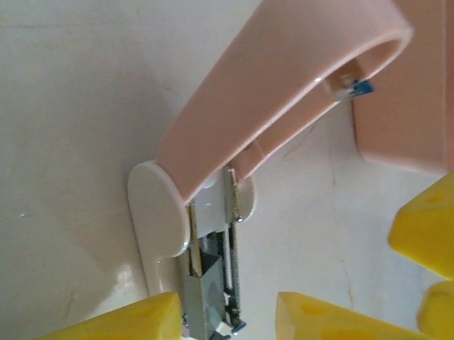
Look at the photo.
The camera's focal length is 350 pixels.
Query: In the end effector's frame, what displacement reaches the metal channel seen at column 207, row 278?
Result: Left by 0.6 centimetres, then up by 0.4 centimetres, then forward by 0.7 centimetres.
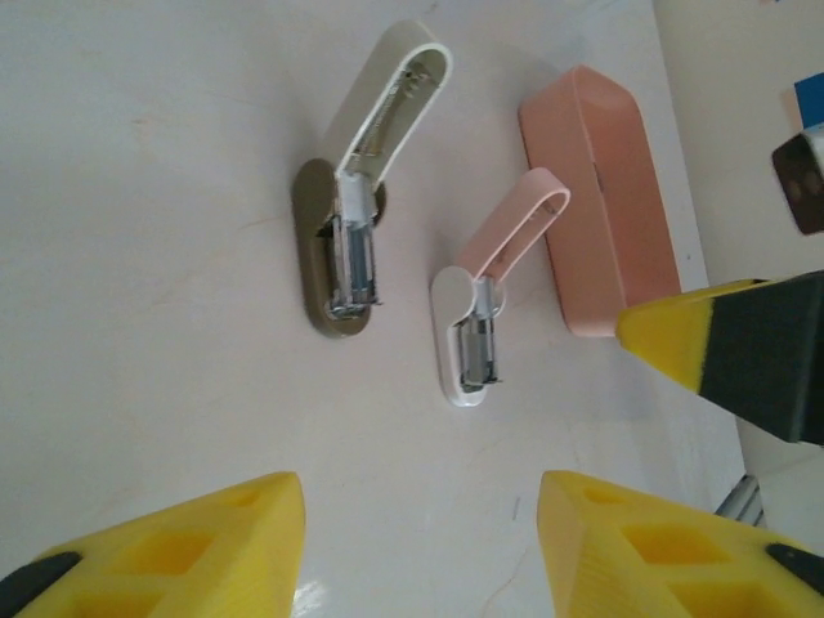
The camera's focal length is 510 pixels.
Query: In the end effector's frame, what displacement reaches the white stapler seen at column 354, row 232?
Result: Left by 2.4 centimetres, then up by 1.5 centimetres, then forward by 11.4 centimetres.
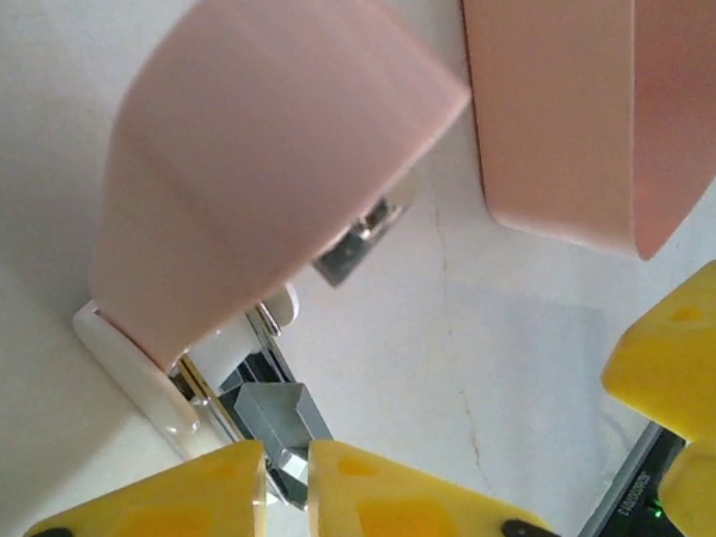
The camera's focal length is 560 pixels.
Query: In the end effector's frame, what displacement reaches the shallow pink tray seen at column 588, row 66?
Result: Right by 7.2 centimetres, then up by 5.7 centimetres, then forward by 7.0 centimetres.
